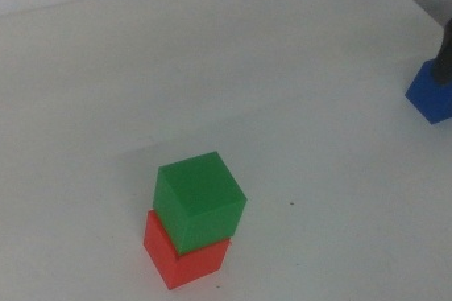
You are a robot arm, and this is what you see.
If a vertical line swept across the image from right to left, which would it hit last: the red cube seen at (183, 268) or the small matte dark blue cube seen at (440, 100)?
Answer:
the red cube
If a vertical crop line were drawn between the small matte dark blue cube seen at (440, 100) and the red cube seen at (183, 268), which side, left or right, should you keep to retain the red cube seen at (183, 268)?
Answer:
left
